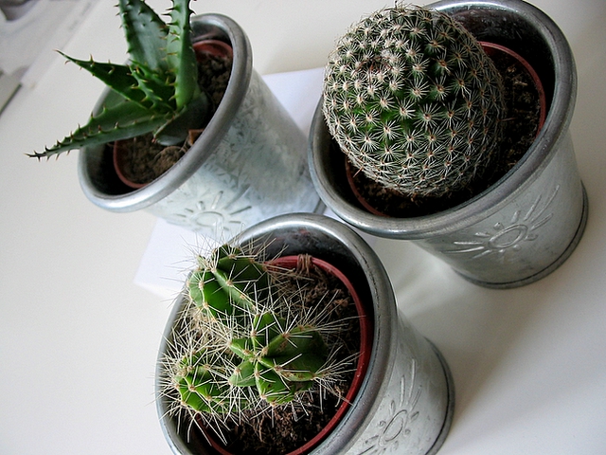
What's the minimum gripper opening that fits around the silver planter at [219, 158]? Measure in centimeters. Tell me briefly. Looks like 8.0 cm.
How long do you think the red clay pot rim at [488, 50] is? Measure in centimeters. Tell me briefly. Roughly 7.3 cm at its longest.
Along its longest axis, how long is the pot rim at [201, 142]? Measure in centimeters. Tell me briefly. I make the pot rim at [201, 142] about 7.6 cm.
